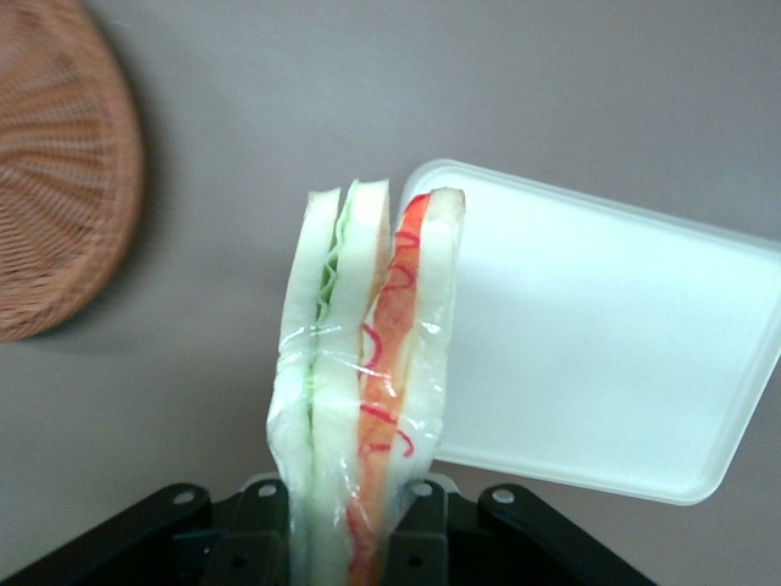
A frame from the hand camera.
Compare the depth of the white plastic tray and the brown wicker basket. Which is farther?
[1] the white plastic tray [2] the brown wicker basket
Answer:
[1]
